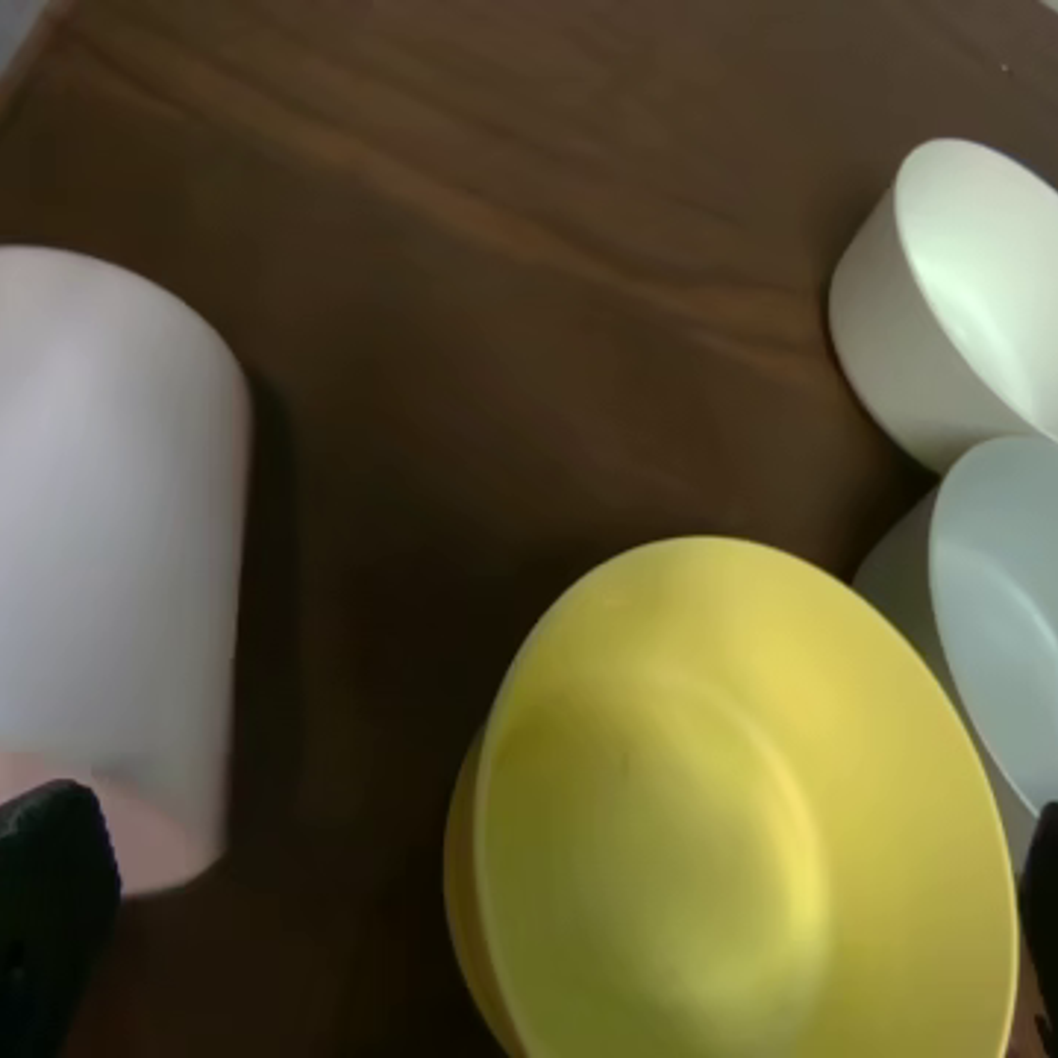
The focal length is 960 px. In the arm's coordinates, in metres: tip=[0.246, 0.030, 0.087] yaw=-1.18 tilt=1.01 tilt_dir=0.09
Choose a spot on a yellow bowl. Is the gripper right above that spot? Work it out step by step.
Yellow bowl: pixel (727, 868)
Going straight down, the gripper lands at: (320, 957)
Gap right in the picture ≈ 0.089 m
Gap up in the picture ≈ 0.023 m
Picture right, in the arm's axes = (cos(yaw), sin(yaw)) = (cos(-1.18), sin(-1.18)) = (0.381, -0.925)
Picture up, in the arm's axes = (-sin(yaw), cos(yaw)) = (0.925, 0.381)
Move = gap right × picture right + gap up × picture up = 0.089 × (0.381, -0.925) + 0.023 × (0.925, 0.381) = (0.055, -0.074) m
Goal = tip + move = (0.246, 0.030) + (0.055, -0.074) = (0.301, -0.044) m
Length of the move = √(0.055² + (-0.074)²) = 0.092 m
Lined up (within 0.02 m)? 0.092 ≥ 0.02, so no
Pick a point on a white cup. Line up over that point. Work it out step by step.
White cup: pixel (988, 312)
Going straight down, the gripper lands at: (320, 957)
Gap right in the picture ≈ 0.215 m
Gap up in the picture ≈ 0.226 m
Picture right, in the arm's axes = (cos(yaw), sin(yaw)) = (cos(-1.18), sin(-1.18)) = (0.381, -0.925)
Picture up, in the arm's axes = (-sin(yaw), cos(yaw)) = (0.925, 0.381)
Move = gap right × picture right + gap up × picture up = 0.215 × (0.381, -0.925) + 0.226 × (0.925, 0.381) = (0.291, -0.113) m
Goal = tip + move = (0.246, 0.030) + (0.291, -0.113) = (0.537, -0.083) m
Length of the move = √(0.291² + (-0.113)²) = 0.312 m
Lined up already (within 0.02 m)? 0.312 ≥ 0.02, so no
